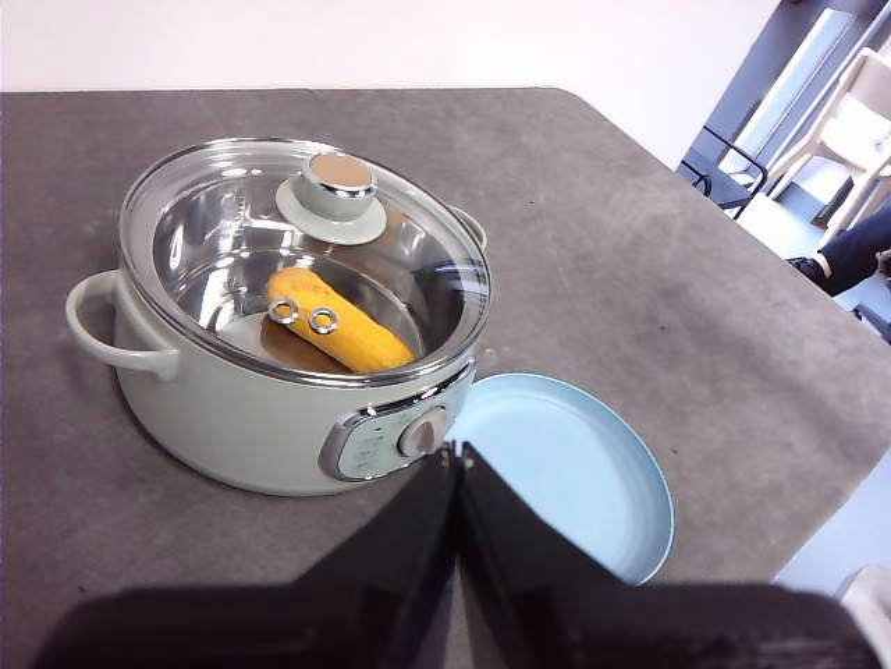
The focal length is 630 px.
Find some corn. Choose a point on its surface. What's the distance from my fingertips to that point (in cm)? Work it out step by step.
Where the fingertips would meet: pixel (455, 462), depth ≈ 13.3 cm
Corn: pixel (364, 344), depth ≈ 45.2 cm
Ahead = object depth - fingertip depth = 45.2 - 13.3 = 31.9 cm
Right of the fingertips ≈ -6.5 cm
Down from the fingertips ≈ -2.0 cm
Distance = √(ahead² + right² + down²) = √(31.9² + (-6.5)² + (-2.0)²) = 32.6 cm
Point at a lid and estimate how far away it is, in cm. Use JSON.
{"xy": [230, 212], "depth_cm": 45.9}
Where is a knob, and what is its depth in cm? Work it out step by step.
Location: (422, 438)
Edges: (404, 454), (446, 413)
Apparent size = √((446 - 404)² + (454 - 413)²) = 59 px
Real size ≈ 3.8 cm
Distance from the camera = focal length · real size / apparent size = 630 · 3.8 / 59 = 40.6 cm
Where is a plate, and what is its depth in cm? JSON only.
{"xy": [552, 439], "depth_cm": 55.2}
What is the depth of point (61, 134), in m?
0.626
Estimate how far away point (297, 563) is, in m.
0.413
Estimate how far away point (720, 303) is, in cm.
81.7
